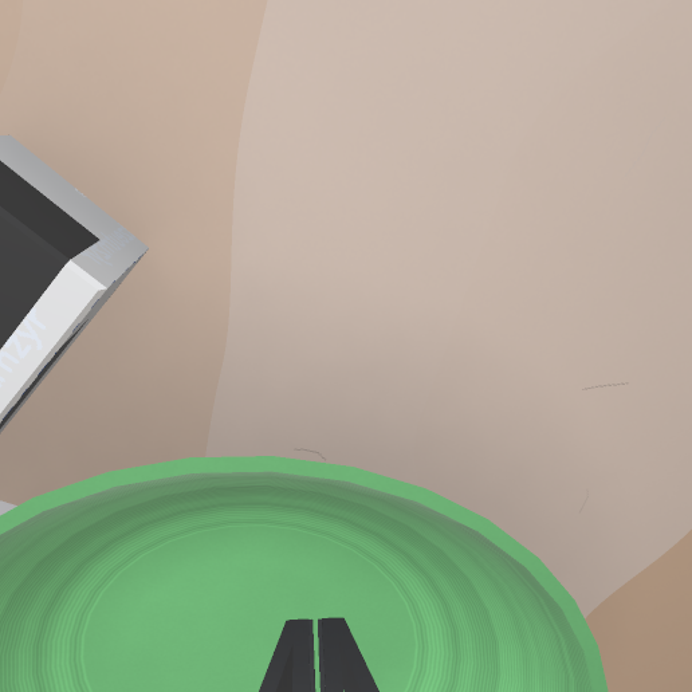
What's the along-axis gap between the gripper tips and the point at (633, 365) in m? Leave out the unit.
0.020
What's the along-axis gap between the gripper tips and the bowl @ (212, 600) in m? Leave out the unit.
0.015
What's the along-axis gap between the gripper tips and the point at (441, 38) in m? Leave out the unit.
0.018
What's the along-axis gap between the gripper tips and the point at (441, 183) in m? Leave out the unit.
0.018
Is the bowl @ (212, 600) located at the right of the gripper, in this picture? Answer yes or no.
no
